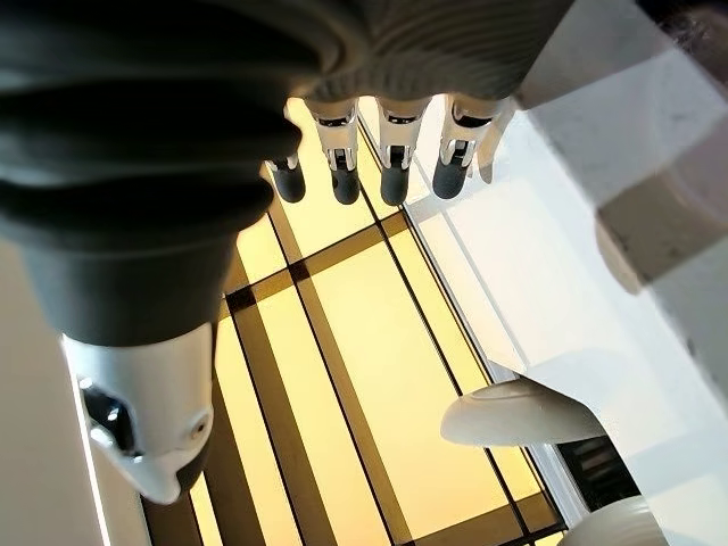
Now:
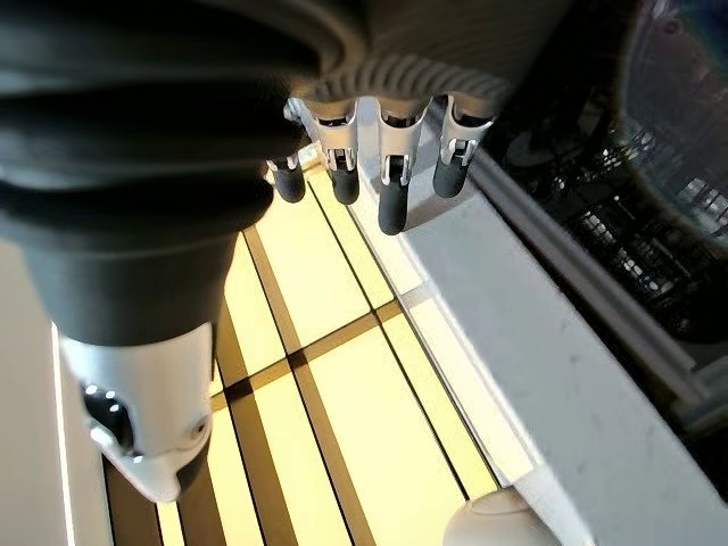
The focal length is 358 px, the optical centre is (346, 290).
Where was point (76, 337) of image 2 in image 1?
on the gripper
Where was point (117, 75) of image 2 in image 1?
on the gripper
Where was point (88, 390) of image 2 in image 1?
on the gripper
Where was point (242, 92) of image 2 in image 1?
on the gripper
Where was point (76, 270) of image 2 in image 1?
on the gripper
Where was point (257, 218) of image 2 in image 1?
on the gripper
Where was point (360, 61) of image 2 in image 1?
on the gripper
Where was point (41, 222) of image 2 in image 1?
on the gripper
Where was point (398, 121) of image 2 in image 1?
on the gripper
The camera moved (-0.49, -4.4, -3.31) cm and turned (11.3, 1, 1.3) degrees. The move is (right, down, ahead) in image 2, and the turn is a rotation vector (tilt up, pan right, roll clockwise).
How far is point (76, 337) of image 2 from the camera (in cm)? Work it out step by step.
In image 1: it moves with the camera, so can't triangulate
Estimated depth ≈ 6.0 cm
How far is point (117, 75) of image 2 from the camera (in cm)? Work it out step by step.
In image 1: it moves with the camera, so can't triangulate
Estimated depth ≈ 4.3 cm
